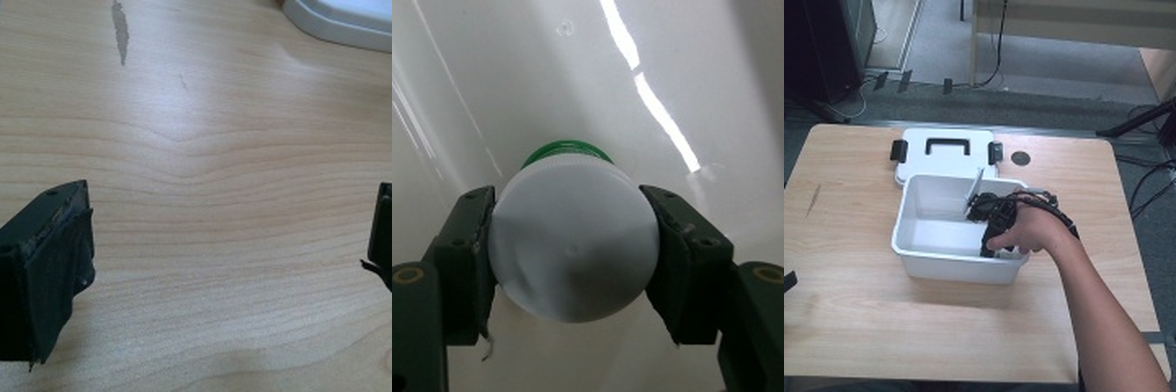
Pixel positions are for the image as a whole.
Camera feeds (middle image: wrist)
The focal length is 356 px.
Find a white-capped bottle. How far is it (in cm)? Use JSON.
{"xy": [572, 241], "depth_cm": 8.1}
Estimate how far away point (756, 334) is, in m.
0.058
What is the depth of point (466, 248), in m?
0.072
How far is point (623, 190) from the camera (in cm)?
8.0
